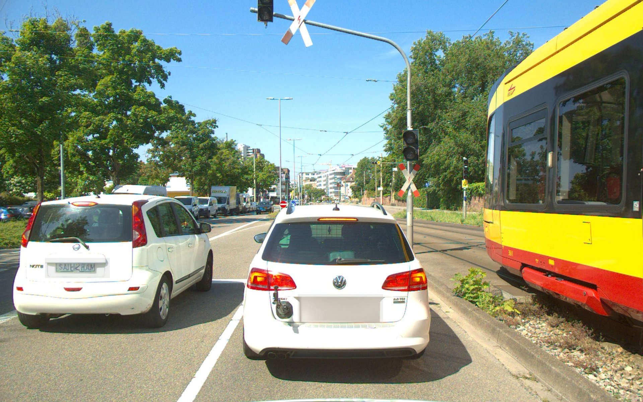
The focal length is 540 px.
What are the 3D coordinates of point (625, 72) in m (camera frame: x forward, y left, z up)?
(5.07, -2.80, 1.12)

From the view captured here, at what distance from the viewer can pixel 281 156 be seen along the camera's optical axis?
48.9m

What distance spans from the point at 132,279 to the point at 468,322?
13.5 ft

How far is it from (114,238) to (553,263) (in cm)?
517

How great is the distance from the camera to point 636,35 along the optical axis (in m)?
5.00

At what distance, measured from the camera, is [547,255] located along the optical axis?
682 centimetres

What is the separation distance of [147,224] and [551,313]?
17.6 feet

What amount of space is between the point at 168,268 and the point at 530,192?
5.02 metres

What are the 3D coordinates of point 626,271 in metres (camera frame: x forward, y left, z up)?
(5.05, -2.79, -0.66)

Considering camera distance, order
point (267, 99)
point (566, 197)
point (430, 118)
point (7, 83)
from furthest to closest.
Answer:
point (430, 118)
point (267, 99)
point (7, 83)
point (566, 197)

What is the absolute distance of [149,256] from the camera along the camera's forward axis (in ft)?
19.8

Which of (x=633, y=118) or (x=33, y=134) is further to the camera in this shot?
(x=33, y=134)

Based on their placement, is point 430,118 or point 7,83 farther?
point 430,118

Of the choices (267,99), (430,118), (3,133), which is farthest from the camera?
(430,118)

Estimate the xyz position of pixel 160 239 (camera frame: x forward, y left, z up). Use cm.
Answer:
(645, 198, -48)

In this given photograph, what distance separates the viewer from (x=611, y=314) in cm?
649

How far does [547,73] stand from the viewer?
271 inches

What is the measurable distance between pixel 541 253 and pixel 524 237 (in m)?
0.56

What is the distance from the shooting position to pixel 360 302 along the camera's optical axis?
4.43 m

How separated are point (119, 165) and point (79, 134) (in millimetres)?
5075

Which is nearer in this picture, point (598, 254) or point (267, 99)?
point (598, 254)

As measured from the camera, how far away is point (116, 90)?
108 feet

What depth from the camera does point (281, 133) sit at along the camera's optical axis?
4888 centimetres
